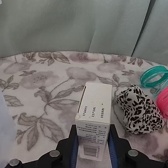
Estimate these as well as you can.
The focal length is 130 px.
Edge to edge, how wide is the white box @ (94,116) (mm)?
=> Just about 24 mm.
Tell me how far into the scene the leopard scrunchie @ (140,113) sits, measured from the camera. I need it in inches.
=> It's about 5.4 in away.
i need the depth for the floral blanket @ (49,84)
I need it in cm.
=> Approximately 22.9 cm.
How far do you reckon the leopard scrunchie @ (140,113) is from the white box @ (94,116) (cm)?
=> I get 7.0 cm.
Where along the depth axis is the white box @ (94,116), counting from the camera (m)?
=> 0.090 m, roughly.
